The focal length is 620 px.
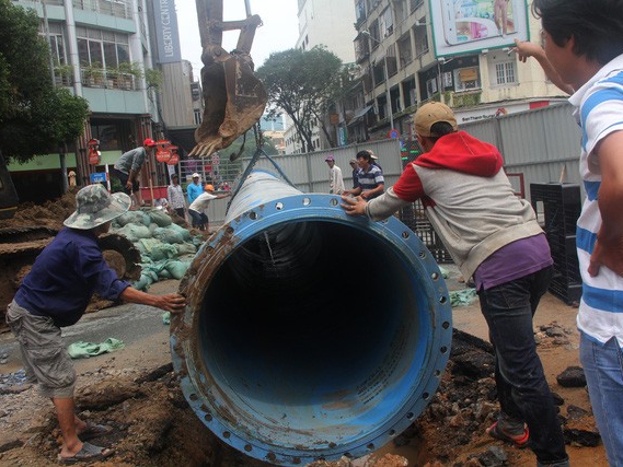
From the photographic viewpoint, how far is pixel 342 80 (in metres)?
49.4

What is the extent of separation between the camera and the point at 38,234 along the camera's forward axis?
8.49 metres

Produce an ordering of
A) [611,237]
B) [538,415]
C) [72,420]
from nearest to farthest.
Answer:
[611,237] < [538,415] < [72,420]

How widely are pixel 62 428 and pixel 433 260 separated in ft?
7.54

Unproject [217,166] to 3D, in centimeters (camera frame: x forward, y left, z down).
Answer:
(2352, 357, -253)

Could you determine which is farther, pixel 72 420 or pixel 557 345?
pixel 557 345

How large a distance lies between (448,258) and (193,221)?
24.3ft

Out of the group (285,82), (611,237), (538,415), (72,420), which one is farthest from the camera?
(285,82)

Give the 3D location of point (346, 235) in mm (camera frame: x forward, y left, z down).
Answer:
(4976, -281, 18)

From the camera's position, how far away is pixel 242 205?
12.6ft

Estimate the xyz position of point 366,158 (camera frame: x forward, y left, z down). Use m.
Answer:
(9.69, -0.86, -1.18)

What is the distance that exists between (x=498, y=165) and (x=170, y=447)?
2565 millimetres

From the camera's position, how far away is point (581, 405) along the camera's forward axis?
11.4 feet

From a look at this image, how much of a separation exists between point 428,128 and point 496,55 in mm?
30993

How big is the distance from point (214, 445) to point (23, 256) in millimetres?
4706

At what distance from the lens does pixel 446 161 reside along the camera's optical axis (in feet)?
9.39

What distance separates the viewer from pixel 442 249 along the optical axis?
28.4 feet

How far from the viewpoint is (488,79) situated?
103 ft

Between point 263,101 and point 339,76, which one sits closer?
point 263,101

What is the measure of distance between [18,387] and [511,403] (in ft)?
12.4

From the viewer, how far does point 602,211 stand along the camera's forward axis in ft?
4.90

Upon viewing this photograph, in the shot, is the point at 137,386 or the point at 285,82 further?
the point at 285,82

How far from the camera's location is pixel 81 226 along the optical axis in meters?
3.58
